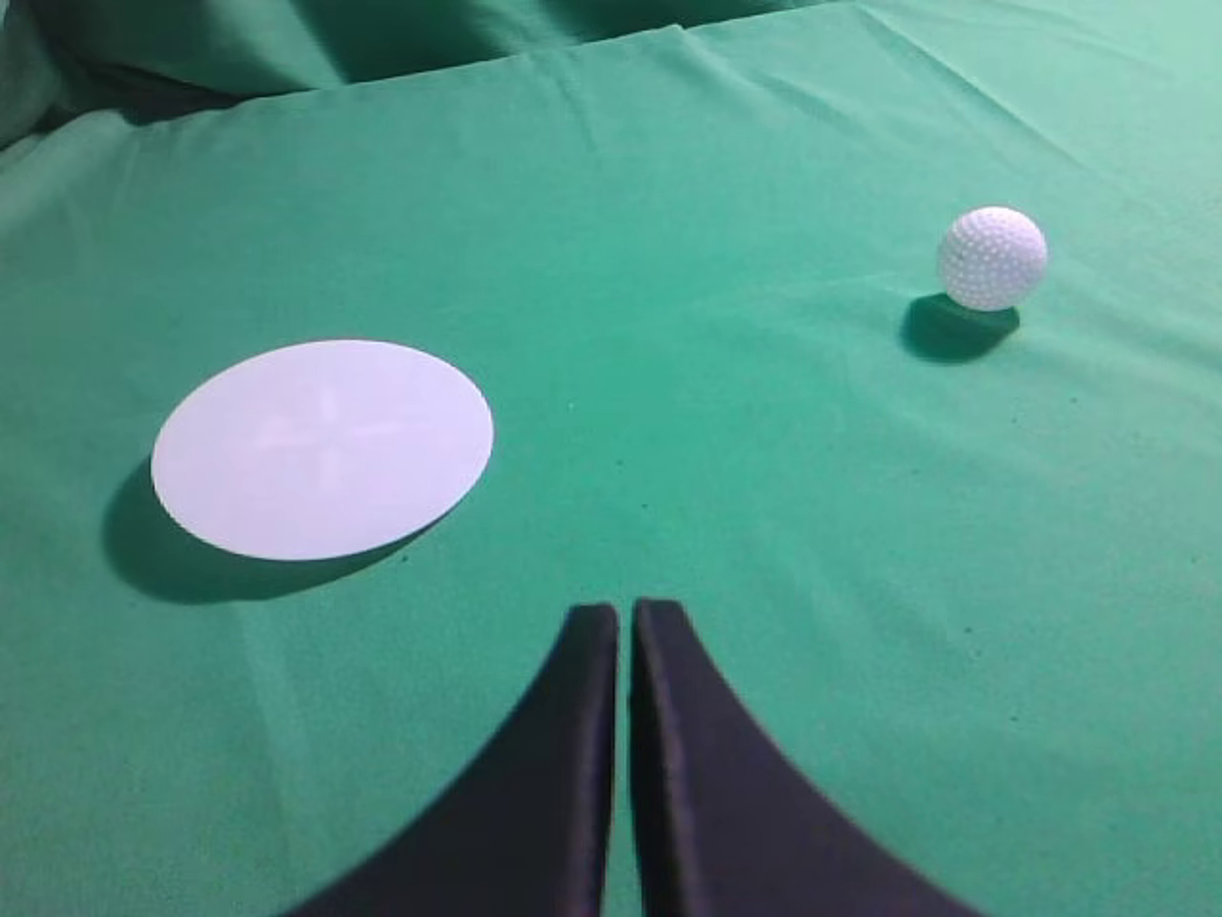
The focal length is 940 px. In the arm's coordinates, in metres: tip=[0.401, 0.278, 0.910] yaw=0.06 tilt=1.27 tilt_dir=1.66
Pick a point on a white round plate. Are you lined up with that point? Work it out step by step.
White round plate: at (321, 449)
Spot straight below the gripper: below the picture
Gap right in the picture ≈ -0.119 m
Gap up in the picture ≈ 0.185 m
Picture right, in the arm's axes = (cos(yaw), sin(yaw)) = (cos(0.06), sin(0.06)) = (0.998, 0.060)
Picture up, in the arm's axes = (-sin(yaw), cos(yaw)) = (-0.060, 0.998)
Move = gap right · picture right + gap up · picture up = -0.119 · (0.998, 0.060) + 0.185 · (-0.060, 0.998) = (-0.130, 0.177) m
Goal = tip + move = (0.401, 0.278) + (-0.130, 0.177) = (0.271, 0.455) m
Distance to move = √((-0.130)² + 0.177²) = 0.220 m
Lined up (within 0.02 m)? 0.220 ≥ 0.02, so no
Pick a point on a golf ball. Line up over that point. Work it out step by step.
Golf ball: at (991, 258)
Spot straight below the gripper: below the picture
Gap right in the picture ≈ 0.131 m
Gap up in the picture ≈ 0.242 m
Picture right, in the arm's axes = (cos(yaw), sin(yaw)) = (cos(0.06), sin(0.06)) = (0.998, 0.060)
Picture up, in the arm's axes = (-sin(yaw), cos(yaw)) = (-0.060, 0.998)
Move = gap right · picture right + gap up · picture up = 0.131 · (0.998, 0.060) + 0.242 · (-0.060, 0.998) = (0.116, 0.249) m
Goal = tip + move = (0.401, 0.278) + (0.116, 0.249) = (0.517, 0.527) m
Distance to move = √(0.116² + 0.249²) = 0.275 m
Lined up to begin with (within 0.02 m)? 0.275 ≥ 0.02, so no
